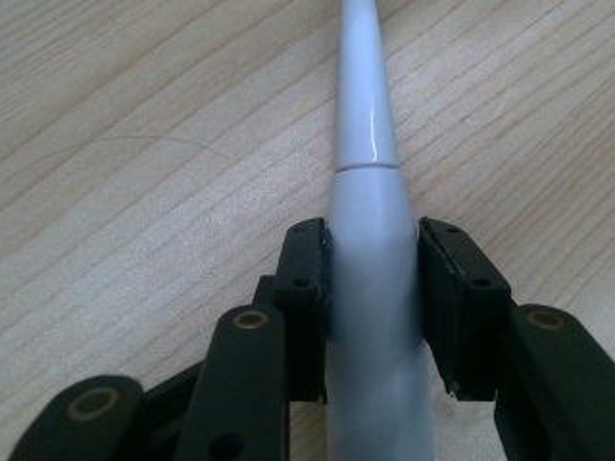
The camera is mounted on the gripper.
* **the spot at pixel (118, 137) depth value:** 0.113 m.
* **the spot at pixel (108, 73) ↔ the spot at pixel (152, 377) distance:** 0.081 m.
* **the spot at pixel (423, 440) depth estimate:** 0.082 m.
* **range to the spot at pixel (108, 73):** 0.113 m.
